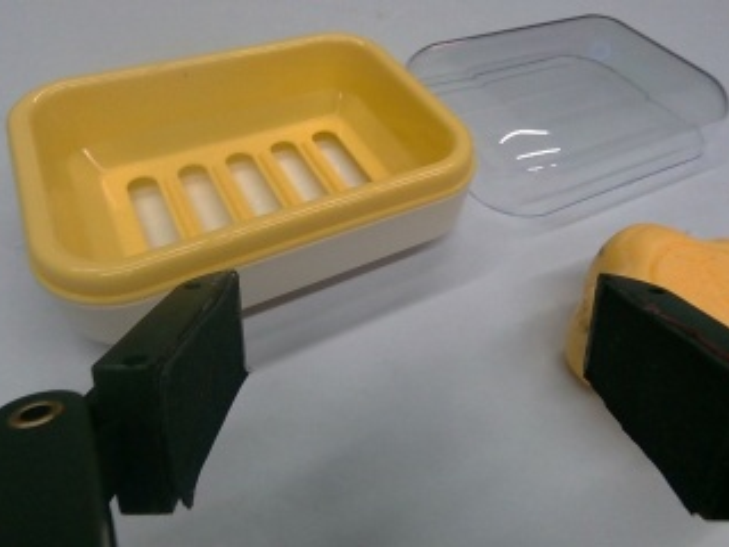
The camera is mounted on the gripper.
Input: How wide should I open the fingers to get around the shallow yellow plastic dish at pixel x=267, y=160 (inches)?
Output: Just about 5.0 inches.
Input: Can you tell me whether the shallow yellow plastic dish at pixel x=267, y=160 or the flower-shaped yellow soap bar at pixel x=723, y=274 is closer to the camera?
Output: The flower-shaped yellow soap bar sits closer.
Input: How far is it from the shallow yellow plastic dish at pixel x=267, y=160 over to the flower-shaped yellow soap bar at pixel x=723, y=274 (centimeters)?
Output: 14.8 centimeters
